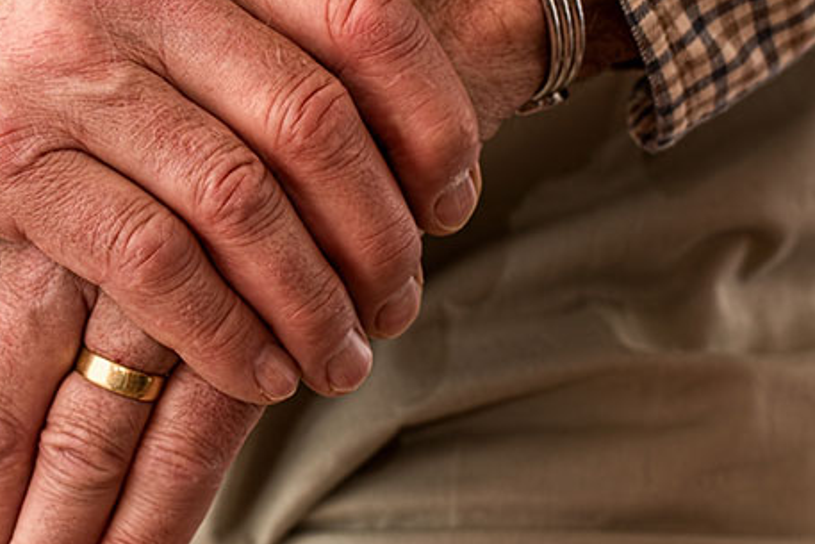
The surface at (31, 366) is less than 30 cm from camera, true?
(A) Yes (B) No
B
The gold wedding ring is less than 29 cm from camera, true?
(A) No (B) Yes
A
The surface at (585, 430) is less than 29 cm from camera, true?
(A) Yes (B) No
B
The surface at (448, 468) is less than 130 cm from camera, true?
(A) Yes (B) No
A
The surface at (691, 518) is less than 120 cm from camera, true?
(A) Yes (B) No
A
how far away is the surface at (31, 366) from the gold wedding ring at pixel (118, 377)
2.1 cm
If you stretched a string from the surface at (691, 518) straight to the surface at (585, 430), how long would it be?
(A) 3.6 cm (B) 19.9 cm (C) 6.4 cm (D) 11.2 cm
A
